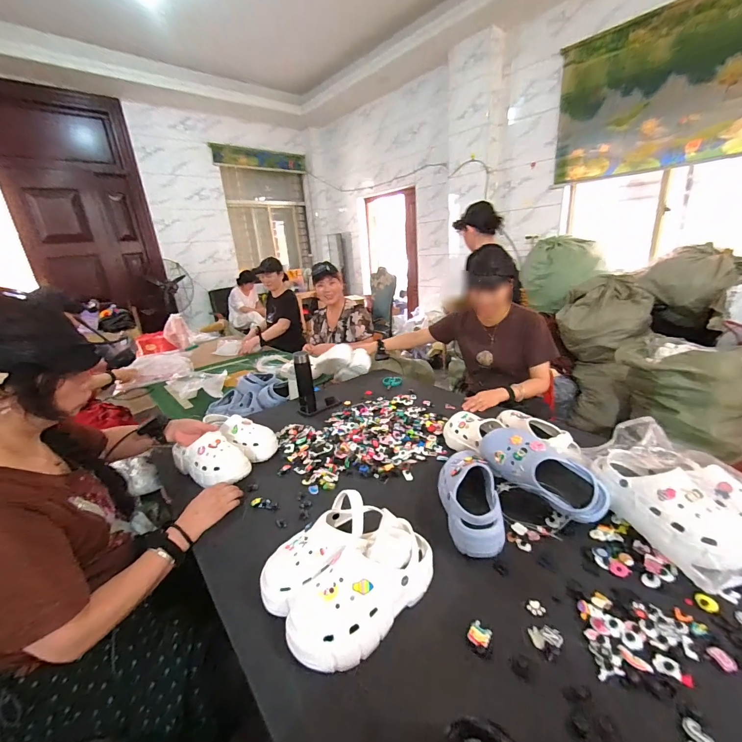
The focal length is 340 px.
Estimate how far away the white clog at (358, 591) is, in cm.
54.4
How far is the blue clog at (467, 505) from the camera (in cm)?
72.9
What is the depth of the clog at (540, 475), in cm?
72.1
